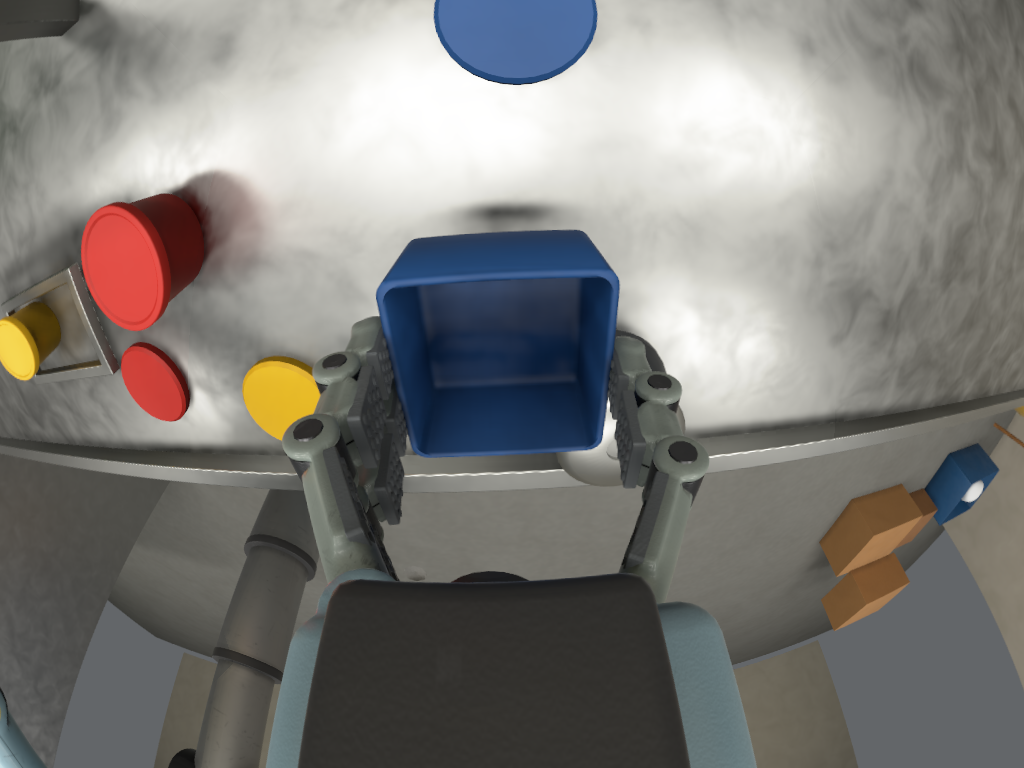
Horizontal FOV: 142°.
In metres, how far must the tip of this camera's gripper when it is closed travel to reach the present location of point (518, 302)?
0.04

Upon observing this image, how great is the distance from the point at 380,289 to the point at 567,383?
10.4cm

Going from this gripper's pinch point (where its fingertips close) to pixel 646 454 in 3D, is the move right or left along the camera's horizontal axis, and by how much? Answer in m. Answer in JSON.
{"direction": "right", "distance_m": 0.039}

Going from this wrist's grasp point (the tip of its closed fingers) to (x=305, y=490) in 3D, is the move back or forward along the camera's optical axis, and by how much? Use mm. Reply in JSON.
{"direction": "back", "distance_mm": 64}

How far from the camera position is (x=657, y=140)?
21.0 centimetres

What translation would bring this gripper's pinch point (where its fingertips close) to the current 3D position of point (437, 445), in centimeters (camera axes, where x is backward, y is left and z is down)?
(-1.7, 2.6, 2.9)

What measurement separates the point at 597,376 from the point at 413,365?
0.07 meters

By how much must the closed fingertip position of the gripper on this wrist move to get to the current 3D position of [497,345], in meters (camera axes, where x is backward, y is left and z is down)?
(-0.037, 0.003, -0.013)

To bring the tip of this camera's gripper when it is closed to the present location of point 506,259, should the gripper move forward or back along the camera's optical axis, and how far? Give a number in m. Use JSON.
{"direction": "back", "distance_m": 0.020}

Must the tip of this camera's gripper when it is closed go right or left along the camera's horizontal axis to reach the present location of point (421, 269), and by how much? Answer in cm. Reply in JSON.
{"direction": "left", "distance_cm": 2.5}

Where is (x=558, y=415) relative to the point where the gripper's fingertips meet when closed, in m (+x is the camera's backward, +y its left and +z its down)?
(-0.029, -0.023, 0.018)

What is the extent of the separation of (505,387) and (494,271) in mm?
83

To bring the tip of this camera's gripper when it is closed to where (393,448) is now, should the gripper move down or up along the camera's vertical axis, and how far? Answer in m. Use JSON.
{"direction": "down", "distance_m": 0.024}

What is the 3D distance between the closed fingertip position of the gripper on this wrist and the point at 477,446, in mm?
34

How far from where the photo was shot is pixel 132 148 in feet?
0.58

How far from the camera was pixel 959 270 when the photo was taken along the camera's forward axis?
0.24 metres

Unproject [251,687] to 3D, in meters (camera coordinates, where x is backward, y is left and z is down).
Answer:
(-0.400, 0.380, 0.442)

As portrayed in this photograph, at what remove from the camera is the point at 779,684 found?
13.990ft

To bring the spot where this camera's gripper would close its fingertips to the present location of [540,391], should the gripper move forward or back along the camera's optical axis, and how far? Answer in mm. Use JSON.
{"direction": "forward", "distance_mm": 43}

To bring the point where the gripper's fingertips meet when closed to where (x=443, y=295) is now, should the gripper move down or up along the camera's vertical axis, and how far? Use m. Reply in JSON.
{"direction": "up", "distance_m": 0.033}
